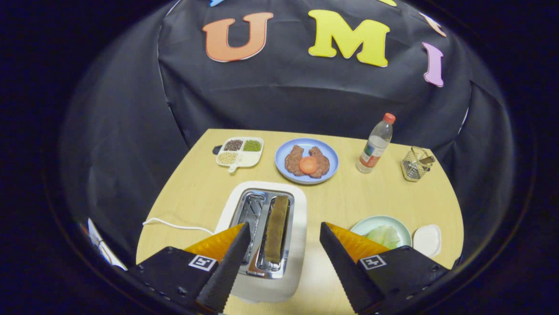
Input: nearer the camera? the wooden table near (197, 194) or the blue plate near (282, 152)
Output: The wooden table is nearer.
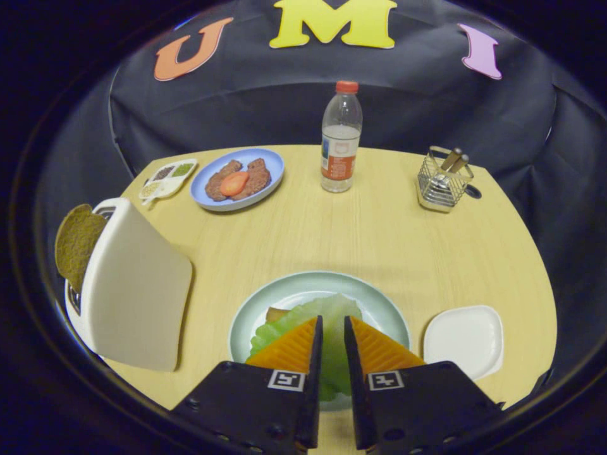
Input: nearer the camera? the pale green plate near (255, 309) or the bench near (370, 234)
Output: The pale green plate is nearer.
